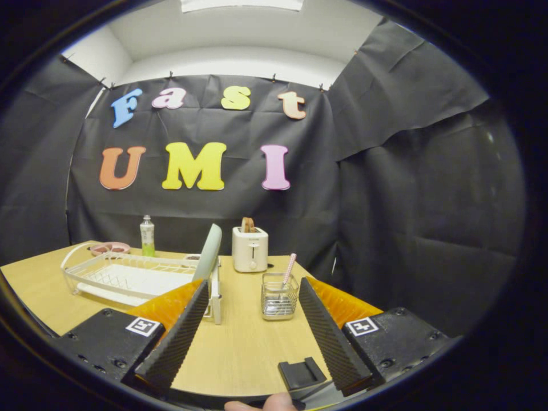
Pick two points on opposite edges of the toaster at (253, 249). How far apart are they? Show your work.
Actual span ≈ 12.8 cm
Endpoints: (232, 249), (268, 249)
Span in the image = 268 - 232 = 36 px
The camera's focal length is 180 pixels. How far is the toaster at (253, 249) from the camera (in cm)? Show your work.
Distance from the camera = focal length · actual span / span in the image = 180 · 12.8 / 36 = 64.0 cm
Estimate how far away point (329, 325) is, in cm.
7.0
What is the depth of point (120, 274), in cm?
40.9
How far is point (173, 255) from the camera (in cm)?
75.5
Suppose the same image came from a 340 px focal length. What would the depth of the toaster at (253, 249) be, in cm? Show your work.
Distance from the camera = focal length · actual span / span in the image = 340 · 12.8 / 36 = 120.9 cm
